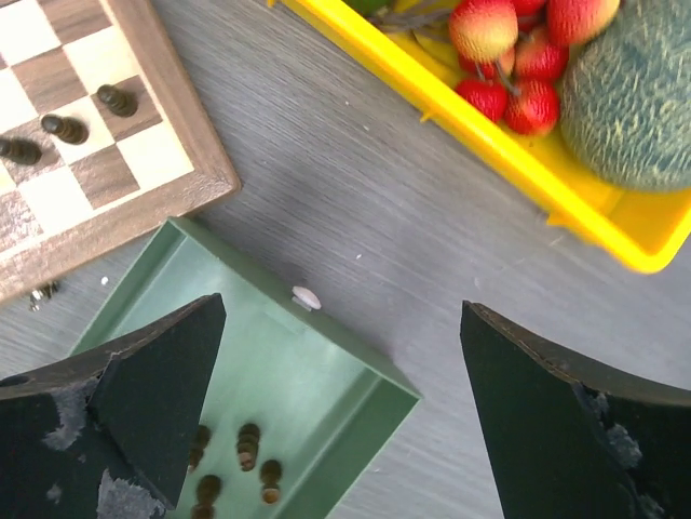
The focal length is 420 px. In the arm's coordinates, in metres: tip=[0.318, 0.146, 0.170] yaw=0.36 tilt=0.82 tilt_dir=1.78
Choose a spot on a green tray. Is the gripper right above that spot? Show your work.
Green tray: pixel (325, 397)
Spot straight below the gripper: (309, 270)
Gap right in the picture ≈ 0.013 m
Gap up in the picture ≈ -0.094 m
Picture right, in the arm's axes = (cos(yaw), sin(yaw)) = (cos(0.36), sin(0.36)) = (0.936, 0.352)
Picture up, in the arm's axes = (-sin(yaw), cos(yaw)) = (-0.352, 0.936)
Move = gap right × picture right + gap up × picture up = 0.013 × (0.936, 0.352) + (-0.094) × (-0.352, 0.936) = (0.045, -0.083) m
New position = tip + move = (0.318, 0.146) + (0.045, -0.083) = (0.363, 0.063) m
Length of the move = √(0.045² + (-0.083)²) = 0.094 m
Lined up (within 0.02 m)? 0.094 ≥ 0.02, so no
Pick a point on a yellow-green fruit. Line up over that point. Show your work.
Yellow-green fruit: pixel (627, 85)
Spot straight below the gripper: (309, 270)
Gap right in the picture ≈ 0.168 m
Gap up in the picture ≈ 0.110 m
Picture right, in the arm's axes = (cos(yaw), sin(yaw)) = (cos(0.36), sin(0.36)) = (0.936, 0.352)
Picture up, in the arm's axes = (-sin(yaw), cos(yaw)) = (-0.352, 0.936)
Move = gap right × picture right + gap up × picture up = 0.168 × (0.936, 0.352) + 0.110 × (-0.352, 0.936) = (0.119, 0.162) m
New position = tip + move = (0.318, 0.146) + (0.119, 0.162) = (0.437, 0.308) m
Length of the move = √(0.119² + 0.162²) = 0.201 m
Lined up to begin with (within 0.02 m)? 0.201 ≥ 0.02, so no
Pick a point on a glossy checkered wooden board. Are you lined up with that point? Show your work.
Glossy checkered wooden board: pixel (149, 167)
Spot straight below the gripper: (309, 270)
Gap right in the picture ≈ -0.098 m
Gap up in the picture ≈ 0.066 m
Picture right, in the arm's axes = (cos(yaw), sin(yaw)) = (cos(0.36), sin(0.36)) = (0.936, 0.352)
Picture up, in the arm's axes = (-sin(yaw), cos(yaw)) = (-0.352, 0.936)
Move = gap right × picture right + gap up × picture up = -0.098 × (0.936, 0.352) + 0.066 × (-0.352, 0.936) = (-0.115, 0.027) m
New position = tip + move = (0.318, 0.146) + (-0.115, 0.027) = (0.203, 0.173) m
Length of the move = √((-0.115)² + 0.027²) = 0.118 m
Lined up (within 0.02 m)? 0.118 ≥ 0.02, so no
